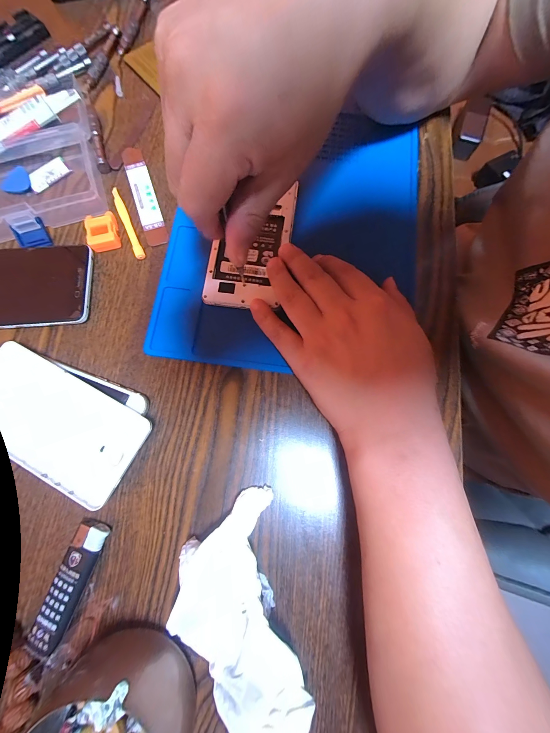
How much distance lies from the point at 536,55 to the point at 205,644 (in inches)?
19.68

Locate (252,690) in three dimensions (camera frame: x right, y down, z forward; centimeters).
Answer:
(-1.4, 20.0, 16.2)

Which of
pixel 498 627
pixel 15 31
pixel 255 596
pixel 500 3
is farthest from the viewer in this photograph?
pixel 15 31

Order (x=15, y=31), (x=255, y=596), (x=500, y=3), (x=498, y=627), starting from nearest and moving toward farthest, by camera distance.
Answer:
(x=498, y=627) → (x=255, y=596) → (x=500, y=3) → (x=15, y=31)

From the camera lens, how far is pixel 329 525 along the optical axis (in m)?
0.199

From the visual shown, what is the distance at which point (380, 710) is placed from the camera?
137 mm

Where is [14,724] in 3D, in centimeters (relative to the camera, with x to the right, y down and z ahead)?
(-16.3, 22.4, 16.3)

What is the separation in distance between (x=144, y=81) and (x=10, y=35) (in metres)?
0.166

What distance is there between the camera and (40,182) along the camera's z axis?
259 millimetres

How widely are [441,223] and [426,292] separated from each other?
7.8 centimetres

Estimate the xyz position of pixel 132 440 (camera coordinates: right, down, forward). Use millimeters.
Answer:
(-108, 57, 199)

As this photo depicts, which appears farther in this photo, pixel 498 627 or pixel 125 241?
pixel 125 241

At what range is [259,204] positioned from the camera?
0.153 meters

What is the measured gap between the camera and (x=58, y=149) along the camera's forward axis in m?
0.267

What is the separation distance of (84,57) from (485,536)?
0.798 m

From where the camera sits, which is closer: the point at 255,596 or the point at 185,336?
the point at 255,596

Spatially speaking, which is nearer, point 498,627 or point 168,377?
point 498,627

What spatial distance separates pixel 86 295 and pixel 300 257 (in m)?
0.190

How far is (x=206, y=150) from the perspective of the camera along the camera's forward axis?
0.384 ft

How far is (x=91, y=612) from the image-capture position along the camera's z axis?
0.184 metres

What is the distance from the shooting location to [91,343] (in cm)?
22.7

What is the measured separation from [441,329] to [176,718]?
0.320m

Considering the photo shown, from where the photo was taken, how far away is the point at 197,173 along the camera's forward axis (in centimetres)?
12.4
